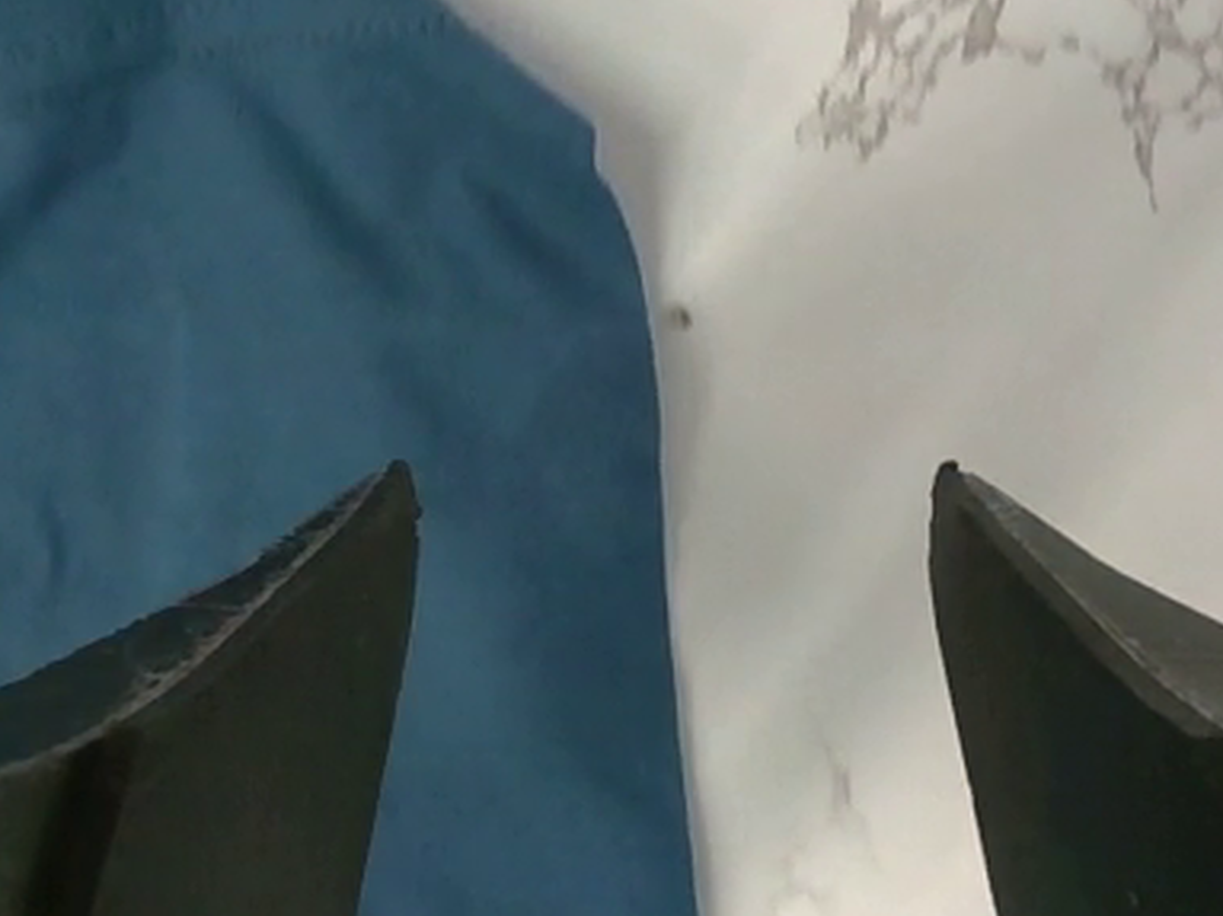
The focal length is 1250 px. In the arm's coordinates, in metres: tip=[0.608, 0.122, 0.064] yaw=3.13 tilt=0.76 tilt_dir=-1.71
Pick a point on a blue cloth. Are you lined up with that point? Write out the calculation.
Blue cloth: at (100, 234)
Where the gripper would land if lowered vertically: (641, 444)
Error right in the picture ≈ -0.076 m
Error up in the picture ≈ 0.032 m
Picture right, in the arm's axes = (cos(yaw), sin(yaw)) = (cos(3.13), sin(3.13)) = (-1.000, 0.012)
Picture up, in the arm's axes = (-sin(yaw), cos(yaw)) = (-0.012, -1.000)
Move = error right * picture right + error up * picture up = -0.076 * (-1.000, 0.012) + 0.032 * (-0.012, -1.000) = (0.076, -0.033) m
Target = tip + move = (0.608, 0.122) + (0.076, -0.033) = (0.684, 0.089) m
Distance to move = sqrt(0.076^2 + (-0.033)^2) = 0.083 m
Lined up (within 0.02 m)? 0.083 >= 0.02, so no
